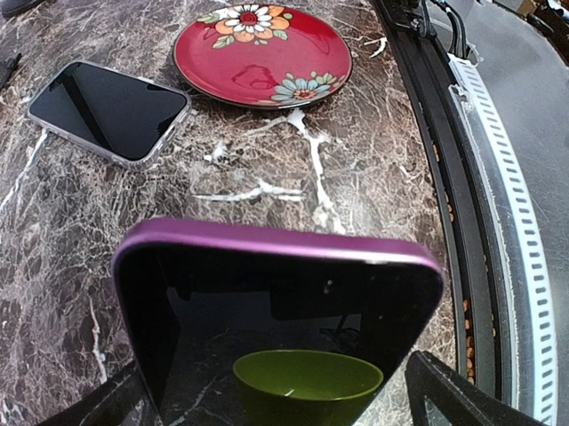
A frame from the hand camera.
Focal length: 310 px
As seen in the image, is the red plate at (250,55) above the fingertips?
Yes.
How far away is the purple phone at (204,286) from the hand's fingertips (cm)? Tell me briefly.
It measures 5.6 centimetres.
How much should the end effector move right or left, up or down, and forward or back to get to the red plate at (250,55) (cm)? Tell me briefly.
2.8 centimetres to the left, 11.6 centimetres up and 22.2 centimetres forward to get there.
